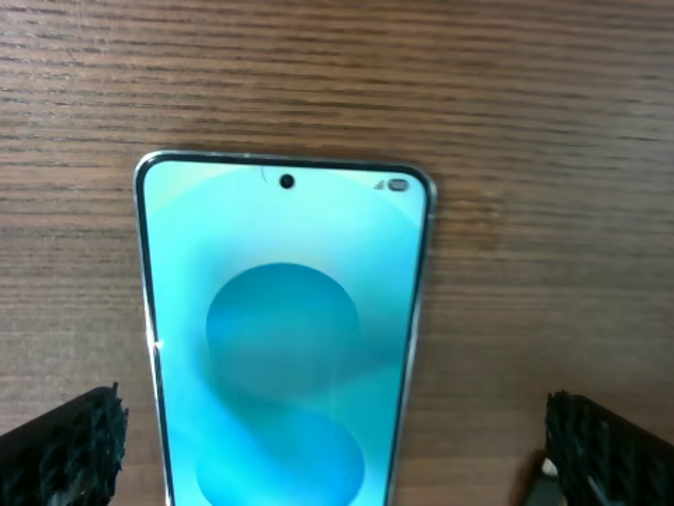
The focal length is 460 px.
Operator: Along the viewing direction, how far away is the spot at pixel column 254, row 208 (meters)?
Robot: Approx. 0.110 meters
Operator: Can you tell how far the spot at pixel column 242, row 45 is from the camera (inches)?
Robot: Approx. 4.1 inches
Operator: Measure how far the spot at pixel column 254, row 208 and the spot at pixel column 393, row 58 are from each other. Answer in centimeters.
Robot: Approx. 4.9 centimeters
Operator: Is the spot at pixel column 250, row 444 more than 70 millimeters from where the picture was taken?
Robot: Yes
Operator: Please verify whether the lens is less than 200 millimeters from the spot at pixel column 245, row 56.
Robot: Yes
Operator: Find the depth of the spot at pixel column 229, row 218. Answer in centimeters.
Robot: Approx. 11.0 centimeters
